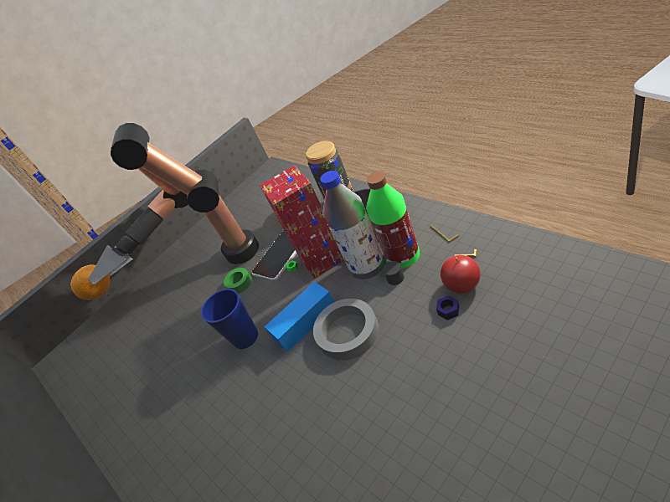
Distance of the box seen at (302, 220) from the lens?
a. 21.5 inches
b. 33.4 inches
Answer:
b
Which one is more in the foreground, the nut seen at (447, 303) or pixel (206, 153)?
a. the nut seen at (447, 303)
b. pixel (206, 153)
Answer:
a
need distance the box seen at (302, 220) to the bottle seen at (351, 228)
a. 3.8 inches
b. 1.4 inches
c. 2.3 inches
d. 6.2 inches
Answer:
a
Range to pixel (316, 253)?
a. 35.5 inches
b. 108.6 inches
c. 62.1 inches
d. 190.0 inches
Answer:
a
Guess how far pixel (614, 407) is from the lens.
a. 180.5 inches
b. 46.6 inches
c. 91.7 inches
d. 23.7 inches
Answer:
d
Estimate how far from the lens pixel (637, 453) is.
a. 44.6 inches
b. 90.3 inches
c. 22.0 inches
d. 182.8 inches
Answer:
c
